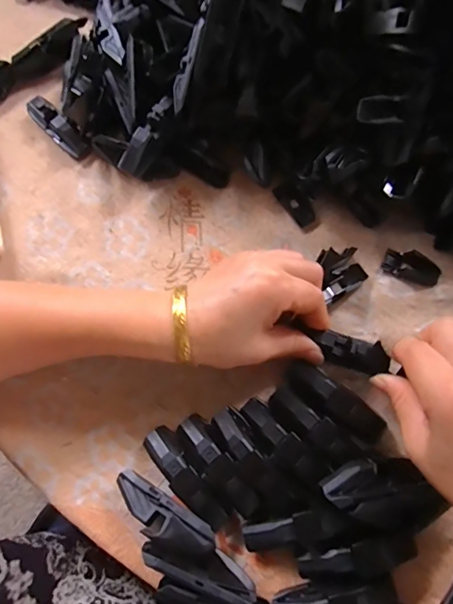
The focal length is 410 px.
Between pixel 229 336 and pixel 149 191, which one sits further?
pixel 149 191

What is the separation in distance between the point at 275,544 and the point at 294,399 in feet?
0.293

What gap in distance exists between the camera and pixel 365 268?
1.049ft

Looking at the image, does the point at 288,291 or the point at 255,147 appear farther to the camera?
the point at 255,147

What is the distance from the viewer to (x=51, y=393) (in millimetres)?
305

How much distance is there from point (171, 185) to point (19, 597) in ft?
0.981

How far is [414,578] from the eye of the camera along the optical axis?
0.852 ft

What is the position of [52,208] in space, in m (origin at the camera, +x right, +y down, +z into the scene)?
(-0.146, -0.079, 0.347)

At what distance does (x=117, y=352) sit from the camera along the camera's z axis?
0.866 ft

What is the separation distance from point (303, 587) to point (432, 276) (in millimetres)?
231

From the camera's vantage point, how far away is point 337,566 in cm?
24.8

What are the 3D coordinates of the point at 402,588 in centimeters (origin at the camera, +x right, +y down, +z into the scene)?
(11.0, 17.9, 25.7)

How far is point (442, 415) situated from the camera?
0.693ft

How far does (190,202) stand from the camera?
0.344 m

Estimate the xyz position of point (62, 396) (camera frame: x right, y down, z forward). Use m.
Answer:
(-0.121, 0.070, 0.304)

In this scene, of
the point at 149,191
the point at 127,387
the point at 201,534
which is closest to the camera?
the point at 201,534

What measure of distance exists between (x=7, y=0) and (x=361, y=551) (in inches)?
22.79

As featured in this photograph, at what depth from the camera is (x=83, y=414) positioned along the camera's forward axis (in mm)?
299

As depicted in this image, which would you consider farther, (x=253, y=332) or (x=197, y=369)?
(x=197, y=369)

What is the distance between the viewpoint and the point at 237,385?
0.298 m

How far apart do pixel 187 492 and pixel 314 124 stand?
0.269 metres

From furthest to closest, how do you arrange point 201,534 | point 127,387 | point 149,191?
point 149,191 → point 127,387 → point 201,534

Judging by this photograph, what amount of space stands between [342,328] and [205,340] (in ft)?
0.382
